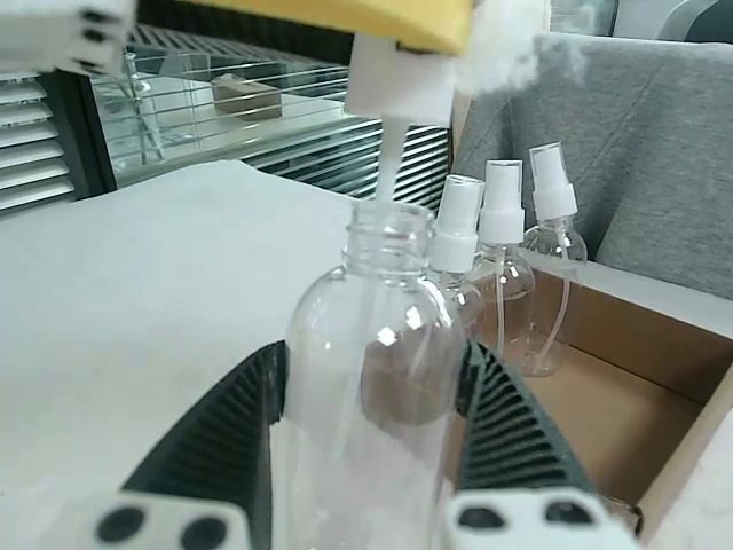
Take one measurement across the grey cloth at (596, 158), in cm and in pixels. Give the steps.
Real size ≈ 19.7 cm
Edges: (591, 258), (604, 39)
Size in the image = sqrt((604 - 591)^2 + (258 - 39)^2) = 219 px
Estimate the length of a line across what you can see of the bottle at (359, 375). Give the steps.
Real size ≈ 4.0 cm
Edges: (289, 373), (457, 379)
Size in the image = sqrt((457 - 289)^2 + (379 - 373)^2) = 168 px
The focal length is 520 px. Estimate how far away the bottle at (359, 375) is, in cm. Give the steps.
Depth = focal length * real size / size in the image = 520 * 4.0 / 168 = 12.4 cm
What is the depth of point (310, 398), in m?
0.122
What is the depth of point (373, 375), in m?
0.118
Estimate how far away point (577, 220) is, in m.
0.514
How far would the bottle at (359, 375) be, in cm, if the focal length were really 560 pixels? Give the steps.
Depth = focal length * real size / size in the image = 560 * 4.0 / 168 = 13.3 cm
